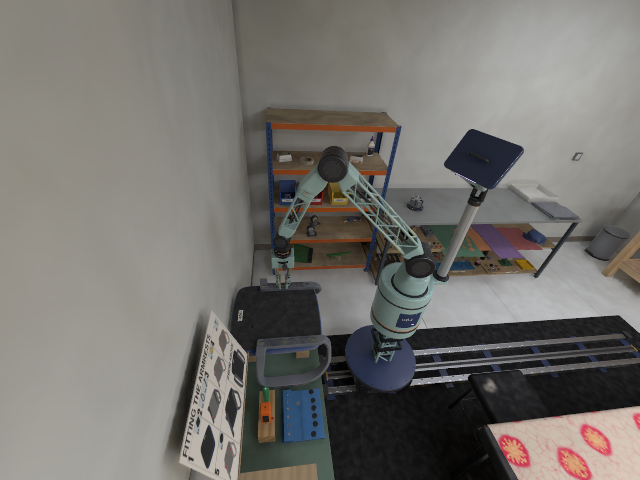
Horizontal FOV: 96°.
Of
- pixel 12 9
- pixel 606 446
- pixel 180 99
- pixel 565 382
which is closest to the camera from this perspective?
pixel 12 9

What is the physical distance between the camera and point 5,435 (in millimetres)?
290

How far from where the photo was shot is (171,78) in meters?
0.78

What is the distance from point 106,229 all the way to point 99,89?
0.22m

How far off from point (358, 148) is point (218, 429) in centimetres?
237.7

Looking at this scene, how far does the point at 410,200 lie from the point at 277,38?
166.6 centimetres

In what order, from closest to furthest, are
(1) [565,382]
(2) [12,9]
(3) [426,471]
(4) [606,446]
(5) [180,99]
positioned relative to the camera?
1. (2) [12,9]
2. (5) [180,99]
3. (4) [606,446]
4. (3) [426,471]
5. (1) [565,382]

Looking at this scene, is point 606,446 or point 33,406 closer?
point 33,406

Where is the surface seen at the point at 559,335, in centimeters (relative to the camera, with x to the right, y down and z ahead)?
(214.4, 85.5, 258.2)

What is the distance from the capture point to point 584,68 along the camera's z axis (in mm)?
2457

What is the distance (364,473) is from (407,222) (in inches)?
69.44

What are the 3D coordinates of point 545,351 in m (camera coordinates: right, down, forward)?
(1.908, 0.944, 2.441)

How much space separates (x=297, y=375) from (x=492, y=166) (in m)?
1.31

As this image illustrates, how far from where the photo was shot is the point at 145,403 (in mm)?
586

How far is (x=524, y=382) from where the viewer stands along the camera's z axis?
68.50 inches

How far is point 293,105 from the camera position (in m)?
2.35

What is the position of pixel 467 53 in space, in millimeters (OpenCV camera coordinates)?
(1164, -1471, 2275)

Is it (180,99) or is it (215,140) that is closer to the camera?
(180,99)

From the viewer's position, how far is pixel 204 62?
1140 millimetres

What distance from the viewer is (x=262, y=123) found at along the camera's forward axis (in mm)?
2408

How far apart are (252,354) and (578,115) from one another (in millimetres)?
3511

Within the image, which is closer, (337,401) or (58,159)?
(58,159)

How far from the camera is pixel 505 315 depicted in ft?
8.94
